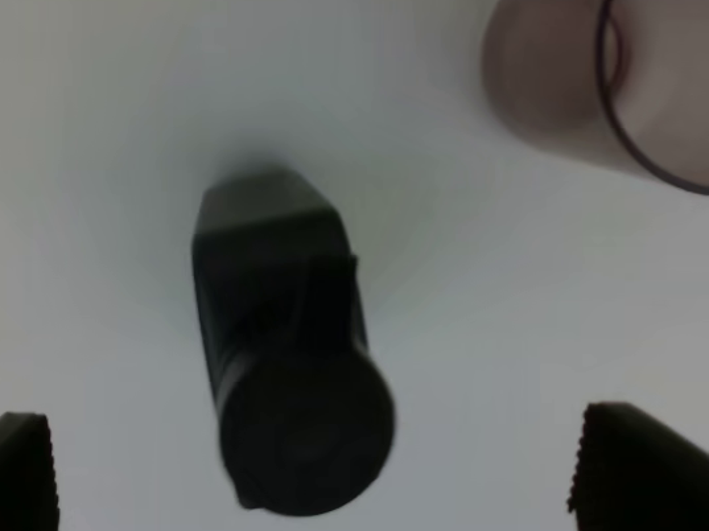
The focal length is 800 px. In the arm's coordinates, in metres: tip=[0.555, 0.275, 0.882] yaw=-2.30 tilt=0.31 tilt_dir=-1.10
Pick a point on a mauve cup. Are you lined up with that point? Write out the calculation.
Mauve cup: pixel (596, 45)
Going straight down, the gripper lands at: (313, 427)
Error right in the image: about 0.064 m
Error up in the image: about 0.064 m
Image right, in the arm's axes = (cos(yaw), sin(yaw)) = (cos(-2.30), sin(-2.30)) = (-0.666, -0.746)
Image up, in the arm's axes = (-sin(yaw), cos(yaw)) = (0.746, -0.666)
Move = error right * image right + error up * image up = 0.064 * (-0.666, -0.746) + 0.064 * (0.746, -0.666) = (0.005, -0.090) m
Goal = tip + move = (0.555, 0.275) + (0.005, -0.090) = (0.560, 0.185) m
Distance to move = sqrt(0.005^2 + (-0.090)^2) = 0.090 m
Lined up (within 0.02 m)? 0.090 >= 0.02, so no
